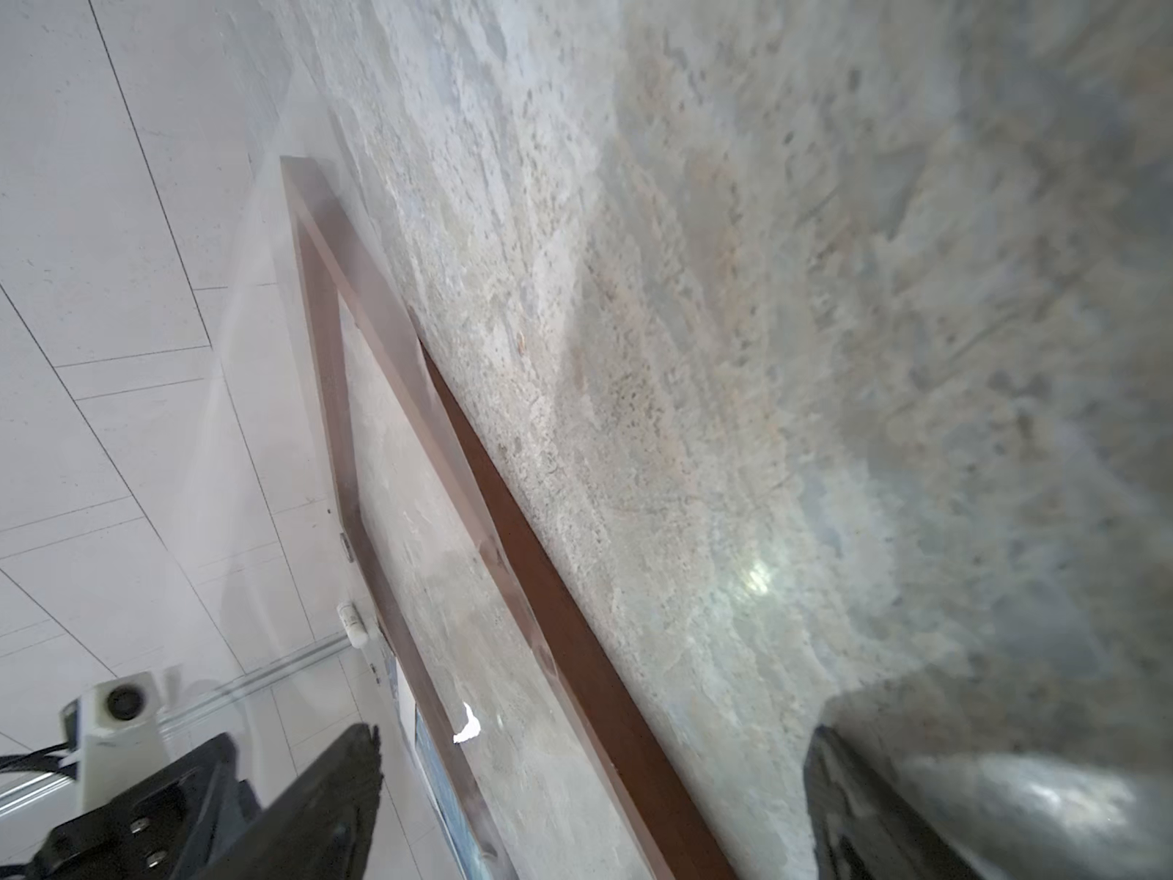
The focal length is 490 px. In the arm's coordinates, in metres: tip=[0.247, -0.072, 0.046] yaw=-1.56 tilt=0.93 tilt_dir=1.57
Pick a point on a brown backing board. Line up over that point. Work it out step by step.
Brown backing board: pixel (671, 832)
Going straight down, the gripper lands at: (718, 661)
Gap right in the picture ~ -0.004 m
Gap up in the picture ~ -0.060 m
Picture right, in the arm's axes = (cos(yaw), sin(yaw)) = (cos(-1.56), sin(-1.56)) = (0.011, -1.000)
Picture up, in the arm's axes = (-sin(yaw), cos(yaw)) = (1.000, 0.011)
Move = gap right * picture right + gap up * picture up = -0.004 * (0.011, -1.000) + (-0.060) * (1.000, 0.011) = (-0.060, 0.003) m
New position = tip + move = (0.247, -0.072) + (-0.060, 0.003) = (0.187, -0.069) m
Distance to move = sqrt((-0.060)**2 + 0.003**2) = 0.060 m
Lined up already (within 0.02 m)? 0.060 >= 0.02, so no
